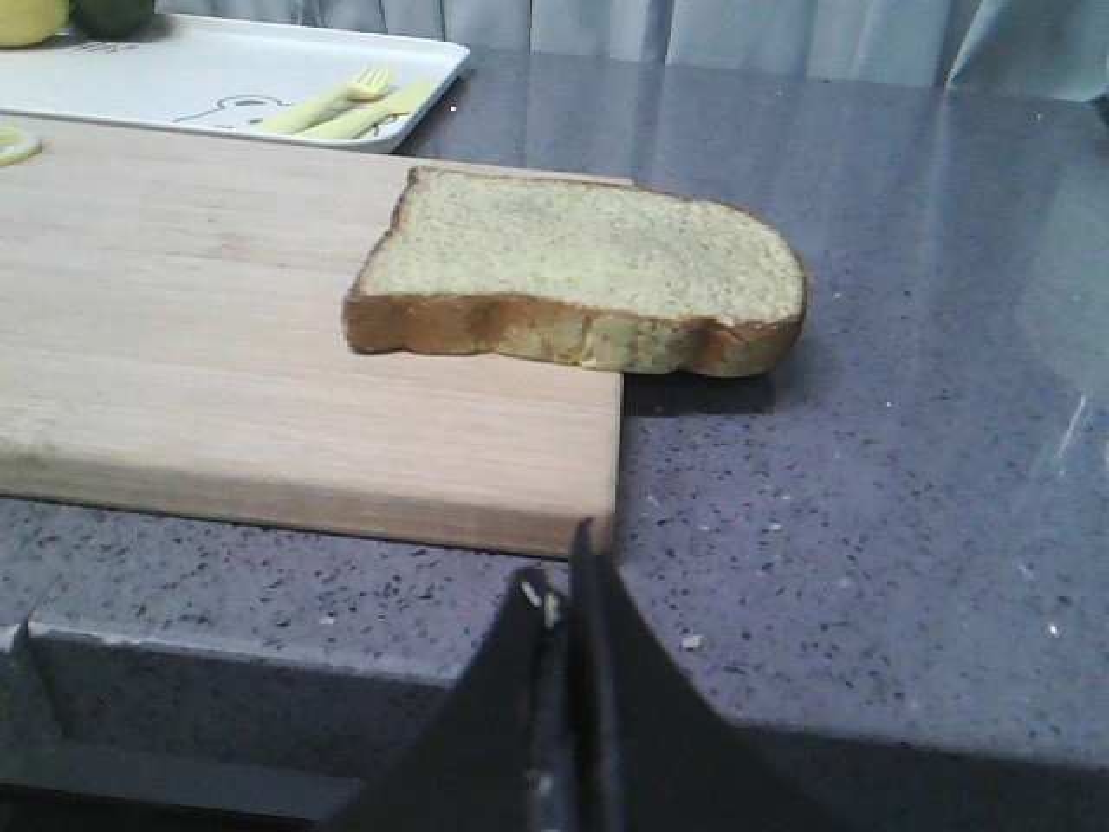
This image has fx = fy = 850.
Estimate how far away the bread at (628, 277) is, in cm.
27.4
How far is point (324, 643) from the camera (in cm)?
18.0
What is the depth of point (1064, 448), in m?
0.266
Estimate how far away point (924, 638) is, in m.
0.195
